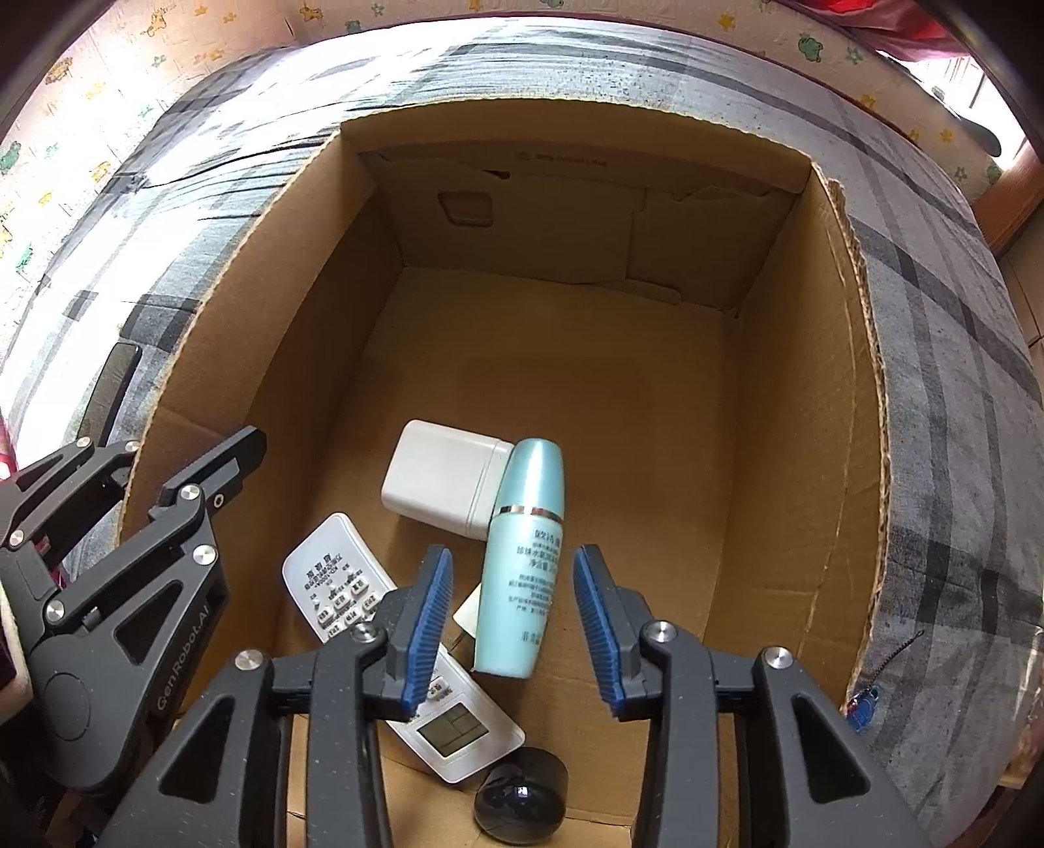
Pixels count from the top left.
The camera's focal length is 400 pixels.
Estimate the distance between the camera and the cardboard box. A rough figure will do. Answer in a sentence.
From where the picture was taken, the cardboard box is about 20 centimeters away.
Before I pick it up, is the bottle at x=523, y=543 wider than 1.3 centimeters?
Yes
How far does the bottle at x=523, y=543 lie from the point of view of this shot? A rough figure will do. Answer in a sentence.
The distance from the camera to the bottle at x=523, y=543 is 13 centimeters.
